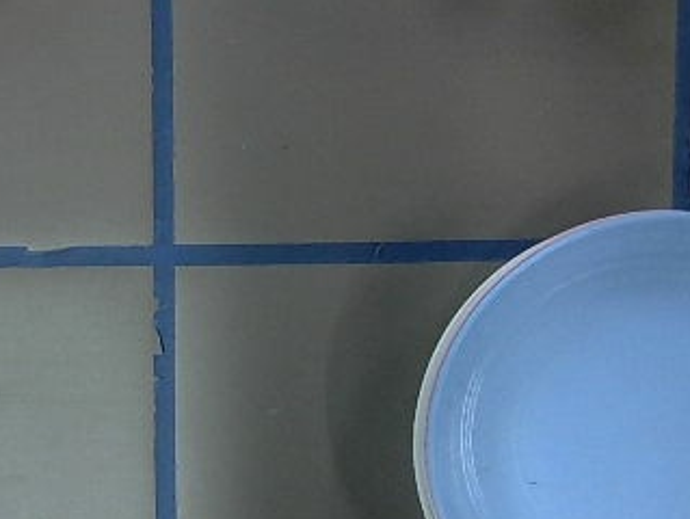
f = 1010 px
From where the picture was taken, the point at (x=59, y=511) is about 0.467 m away.
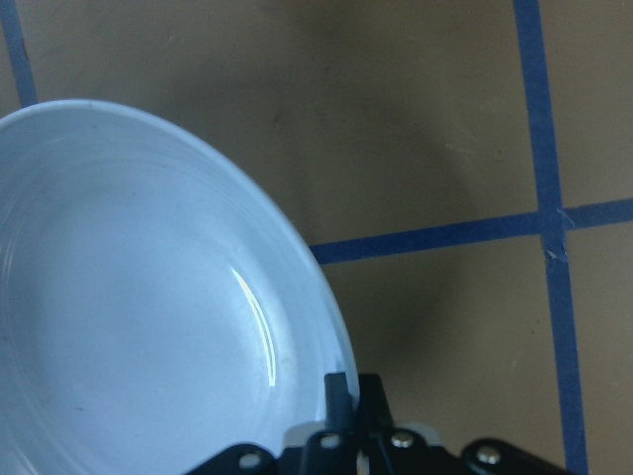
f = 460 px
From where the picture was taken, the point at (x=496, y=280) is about 0.210 m away.
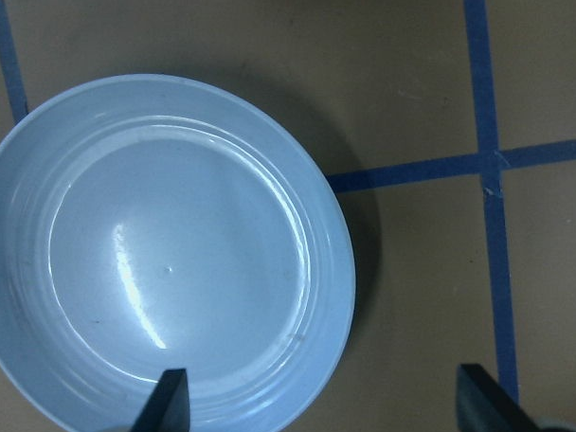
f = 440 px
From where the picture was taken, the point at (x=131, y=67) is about 0.229 m away.
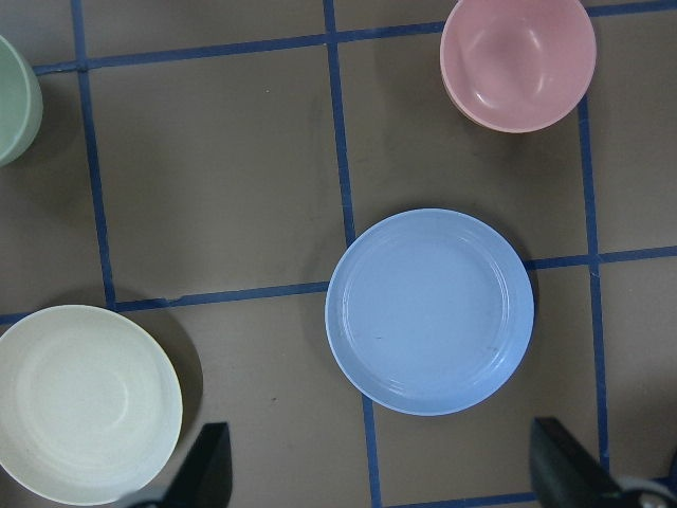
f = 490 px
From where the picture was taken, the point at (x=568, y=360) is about 0.502 m away.
